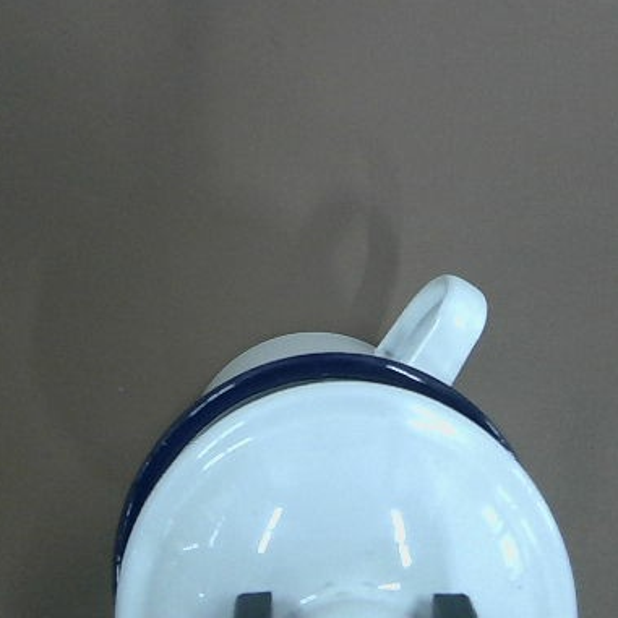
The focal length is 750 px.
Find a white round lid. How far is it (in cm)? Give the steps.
Pixel: (344, 497)
Edge pixels: (146, 498), (542, 498)
Apparent size = 542 - 146 = 396 px
True size ~ 8.7 cm
Distance = focal length * true size / apparent size = 750 * 8.7 / 396 = 16.5 cm
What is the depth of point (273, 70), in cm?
28.9
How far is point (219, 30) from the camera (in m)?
0.288
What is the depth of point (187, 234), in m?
0.287
